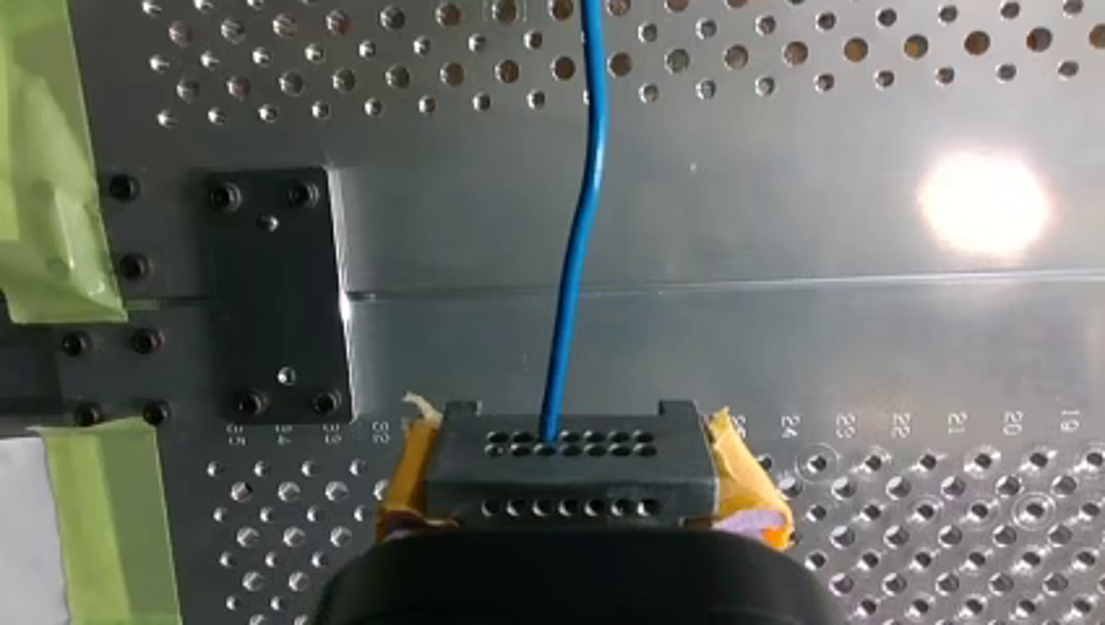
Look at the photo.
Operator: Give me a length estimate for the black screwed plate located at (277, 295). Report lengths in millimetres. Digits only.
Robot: 97
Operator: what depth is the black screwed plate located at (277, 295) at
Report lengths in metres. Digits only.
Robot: 0.302
